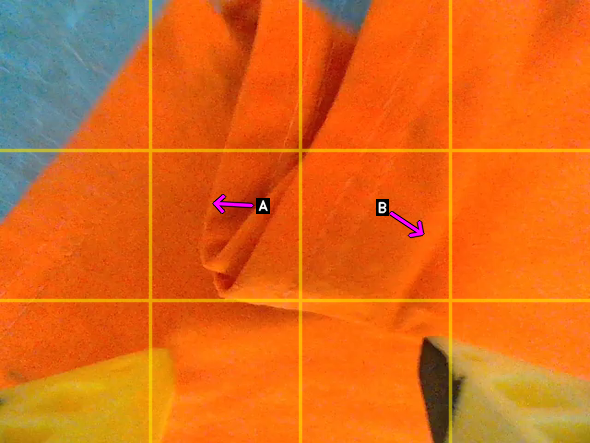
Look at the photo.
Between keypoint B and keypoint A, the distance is 57 mm.
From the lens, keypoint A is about 97 mm away.
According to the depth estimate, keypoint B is 101 mm from the camera.
